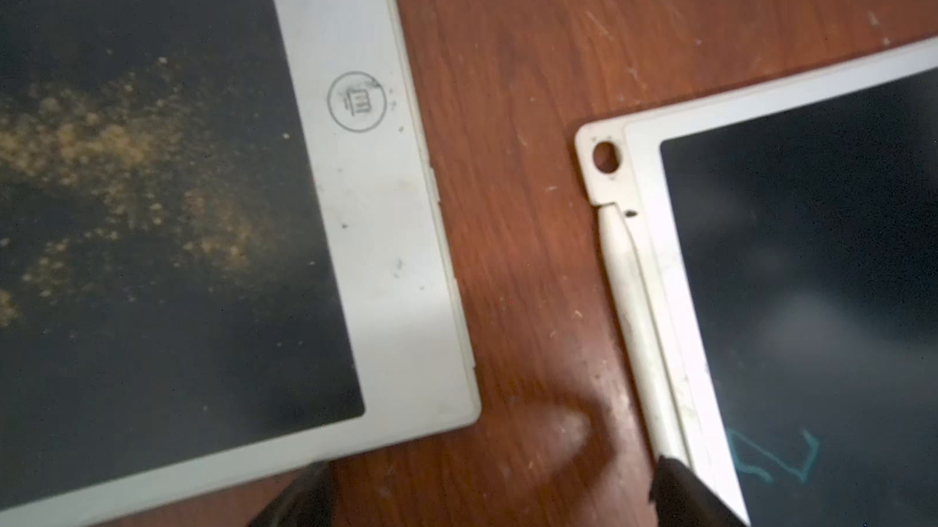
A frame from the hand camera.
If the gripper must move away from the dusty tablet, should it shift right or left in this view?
right
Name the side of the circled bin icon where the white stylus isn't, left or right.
left
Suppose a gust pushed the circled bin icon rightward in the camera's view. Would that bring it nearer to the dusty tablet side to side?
no
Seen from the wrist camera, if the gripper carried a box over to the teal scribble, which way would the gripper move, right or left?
right
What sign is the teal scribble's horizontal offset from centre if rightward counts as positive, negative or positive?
positive
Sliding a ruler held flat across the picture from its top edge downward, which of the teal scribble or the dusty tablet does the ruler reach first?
the dusty tablet
